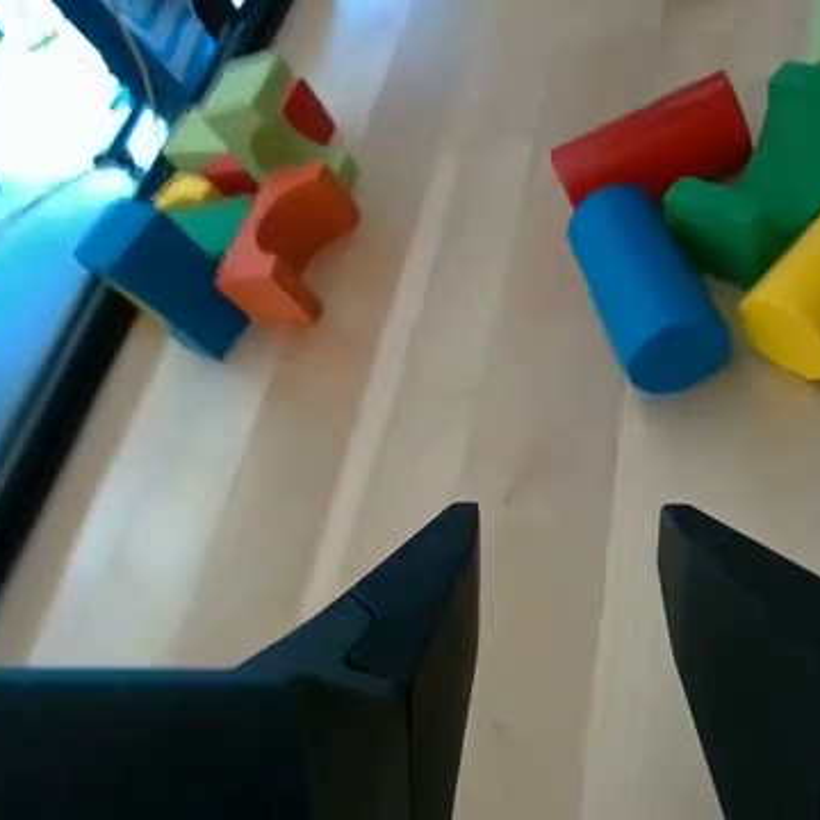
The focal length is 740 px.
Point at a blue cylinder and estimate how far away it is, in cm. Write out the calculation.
Position in the image: (668, 333)
Edges: (597, 312), (687, 267)
Size in pixels = sqrt((687 - 597)**2 + (312 - 267)**2) = 101 px
Physical size ~ 2.7 cm
Distance = focal length * physical size / size in pixels = 740 * 2.7 / 101 = 19.8 cm
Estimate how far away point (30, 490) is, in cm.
30.0
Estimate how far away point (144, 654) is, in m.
0.240
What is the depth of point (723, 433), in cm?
19.9
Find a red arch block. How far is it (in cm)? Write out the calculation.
Position in the image: (304, 208)
Edges: (255, 319), (329, 170)
Size in pixels = sqrt((329 - 255)**2 + (319 - 170)**2) = 166 px
Physical size ~ 6.7 cm
Distance = focal length * physical size / size in pixels = 740 * 6.7 / 166 = 29.9 cm
